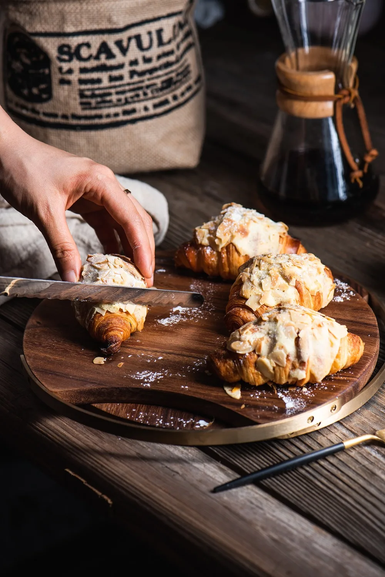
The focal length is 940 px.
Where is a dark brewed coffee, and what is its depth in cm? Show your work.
Pixel: (315, 190)
Edge pixels: (258, 188), (377, 191)
Span in pixels = √((377 − 258)² + (191 − 188)²) = 119 px
Actual span ≈ 13.3 cm
Depth = focal length × actual span / span in pixels = 940 × 13.3 / 119 = 105.1 cm
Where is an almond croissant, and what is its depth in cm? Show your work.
Pixel: (287, 348)
Edge pixels: (210, 358), (361, 340)
Span in pixels = √((361 − 210)² + (358 − 340)²) = 152 px
Actual span ≈ 13.0 cm
Depth = focal length × actual span / span in pixels = 940 × 13.0 / 152 = 80.4 cm
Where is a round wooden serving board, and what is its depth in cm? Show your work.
Pixel: (181, 363)
Edge pixels: (26, 360), (372, 366)
Span in pixels = √((372 − 26)² + (366 − 360)²) = 346 px
Actual span ≈ 31.0 cm
Depth = focal length × actual span / span in pixels = 940 × 31.0 / 346 = 84.2 cm
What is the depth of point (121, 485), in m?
0.780
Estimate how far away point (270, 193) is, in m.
1.068
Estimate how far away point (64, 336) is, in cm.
88.5
